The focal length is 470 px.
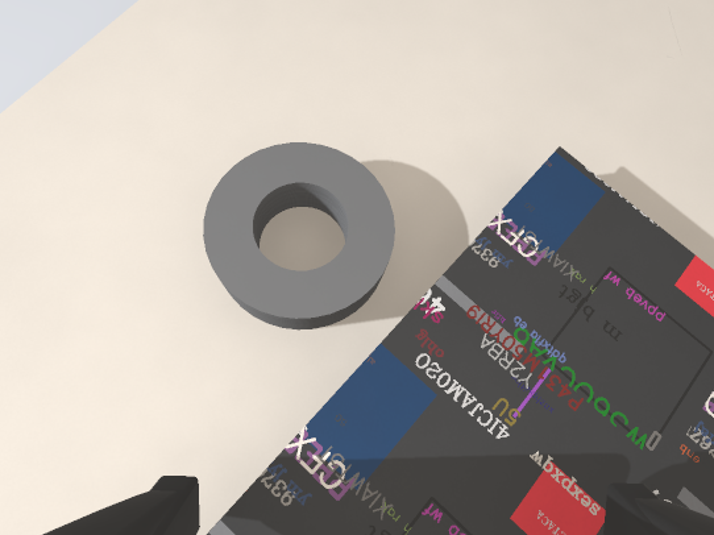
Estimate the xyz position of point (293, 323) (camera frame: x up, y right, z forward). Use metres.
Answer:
(-0.019, -0.021, 0.156)

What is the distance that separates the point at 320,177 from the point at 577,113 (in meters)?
0.12

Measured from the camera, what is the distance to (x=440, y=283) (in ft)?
0.49

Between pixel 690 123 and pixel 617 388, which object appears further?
pixel 690 123

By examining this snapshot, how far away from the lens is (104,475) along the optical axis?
14.7 cm

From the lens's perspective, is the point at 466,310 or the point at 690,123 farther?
the point at 690,123

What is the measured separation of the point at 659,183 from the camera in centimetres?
19.8

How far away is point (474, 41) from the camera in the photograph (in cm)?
21.3

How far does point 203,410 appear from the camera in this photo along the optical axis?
0.15m

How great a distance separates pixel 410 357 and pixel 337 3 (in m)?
0.16

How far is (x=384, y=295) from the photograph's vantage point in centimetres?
17.3

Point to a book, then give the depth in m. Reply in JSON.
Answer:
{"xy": [522, 421], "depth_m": 0.139}

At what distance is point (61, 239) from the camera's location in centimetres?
17.0

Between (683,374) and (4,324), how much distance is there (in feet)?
0.73

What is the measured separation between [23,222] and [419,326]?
14.5 cm

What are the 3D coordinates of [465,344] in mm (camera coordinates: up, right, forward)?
(-24, 34, 145)

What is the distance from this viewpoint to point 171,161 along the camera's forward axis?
18.3 cm
